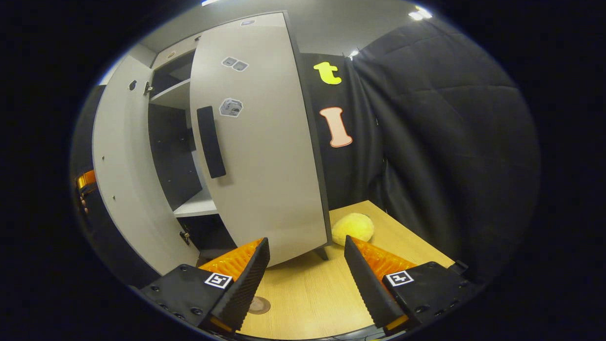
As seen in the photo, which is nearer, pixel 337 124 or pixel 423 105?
pixel 423 105

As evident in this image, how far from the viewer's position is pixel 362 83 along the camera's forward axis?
1.03 meters

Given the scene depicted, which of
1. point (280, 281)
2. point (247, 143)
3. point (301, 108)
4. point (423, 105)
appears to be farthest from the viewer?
point (423, 105)

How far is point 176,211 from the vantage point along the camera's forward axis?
39.7 cm

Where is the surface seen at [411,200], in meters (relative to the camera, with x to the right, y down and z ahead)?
(0.754, 0.232, 0.879)

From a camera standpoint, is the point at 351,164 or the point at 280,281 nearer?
the point at 280,281

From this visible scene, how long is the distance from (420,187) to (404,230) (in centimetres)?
38.1

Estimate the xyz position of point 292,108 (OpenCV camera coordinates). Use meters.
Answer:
(-0.024, -0.159, 0.324)

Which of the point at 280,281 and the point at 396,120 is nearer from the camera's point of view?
the point at 280,281

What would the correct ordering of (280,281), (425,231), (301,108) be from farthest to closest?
1. (425,231)
2. (280,281)
3. (301,108)

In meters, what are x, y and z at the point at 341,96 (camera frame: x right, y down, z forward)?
(0.287, -0.635, 1.038)

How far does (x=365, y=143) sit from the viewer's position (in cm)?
107.9

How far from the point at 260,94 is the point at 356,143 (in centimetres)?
93.6

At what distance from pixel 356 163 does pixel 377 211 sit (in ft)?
1.40

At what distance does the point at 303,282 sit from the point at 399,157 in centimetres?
100.2

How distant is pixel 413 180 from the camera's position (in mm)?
835

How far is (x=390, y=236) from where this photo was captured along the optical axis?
0.58 meters

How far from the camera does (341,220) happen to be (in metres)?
0.67

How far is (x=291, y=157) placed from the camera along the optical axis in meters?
0.34

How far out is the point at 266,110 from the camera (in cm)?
29.5

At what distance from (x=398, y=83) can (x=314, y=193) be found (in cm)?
92.7

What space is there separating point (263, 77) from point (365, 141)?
0.98m

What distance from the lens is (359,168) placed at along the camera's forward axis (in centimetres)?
109.6
